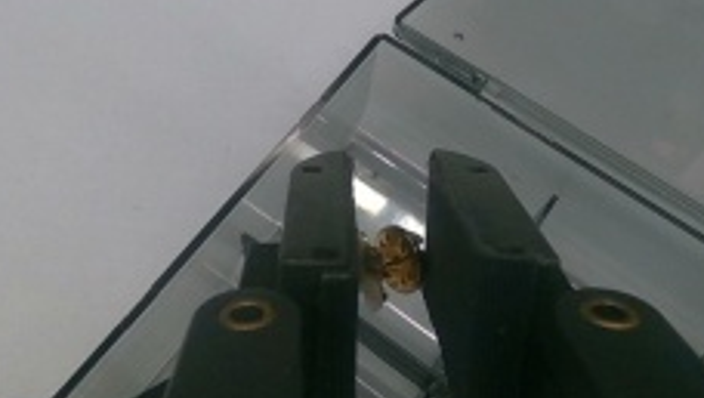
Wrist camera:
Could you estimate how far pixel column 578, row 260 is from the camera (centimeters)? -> 19.0 centimeters
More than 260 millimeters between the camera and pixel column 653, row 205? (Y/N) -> N
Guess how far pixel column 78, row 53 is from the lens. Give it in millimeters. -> 215 millimeters
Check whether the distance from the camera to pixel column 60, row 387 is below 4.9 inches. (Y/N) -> N
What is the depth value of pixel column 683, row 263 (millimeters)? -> 174 millimeters
